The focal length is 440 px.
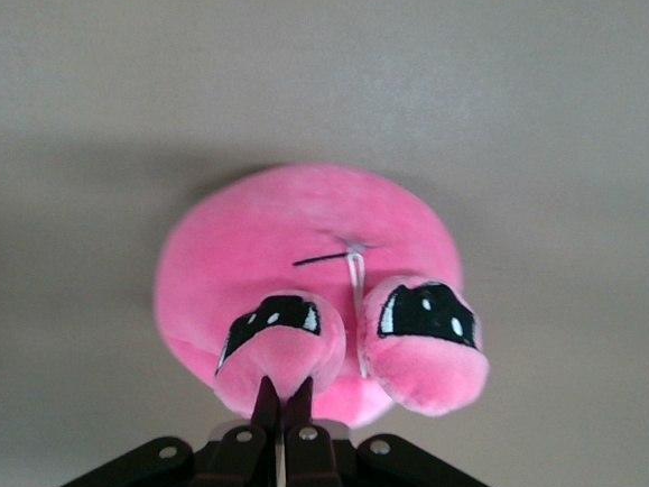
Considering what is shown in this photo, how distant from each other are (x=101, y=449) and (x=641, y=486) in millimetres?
497

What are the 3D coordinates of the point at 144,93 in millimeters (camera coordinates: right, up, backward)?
(-125, 104, -296)

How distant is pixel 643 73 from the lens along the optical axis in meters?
0.312

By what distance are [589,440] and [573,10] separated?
36.0 cm

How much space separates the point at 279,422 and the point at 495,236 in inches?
10.17

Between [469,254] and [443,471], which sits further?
[469,254]

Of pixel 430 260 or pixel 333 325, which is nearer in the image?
pixel 333 325

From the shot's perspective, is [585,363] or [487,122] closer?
[487,122]

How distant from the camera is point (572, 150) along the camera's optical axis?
32.4cm

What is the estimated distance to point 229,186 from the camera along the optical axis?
0.317m

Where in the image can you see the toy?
[308, 291]

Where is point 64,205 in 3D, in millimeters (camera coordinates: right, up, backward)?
(-192, 28, -313)

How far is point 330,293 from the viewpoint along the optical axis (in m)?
0.233

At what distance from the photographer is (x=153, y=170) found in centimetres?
31.0

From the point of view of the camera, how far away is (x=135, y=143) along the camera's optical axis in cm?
30.4

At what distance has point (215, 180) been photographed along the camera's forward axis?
0.315m

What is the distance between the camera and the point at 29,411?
35.6 centimetres

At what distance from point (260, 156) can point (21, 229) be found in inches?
7.36
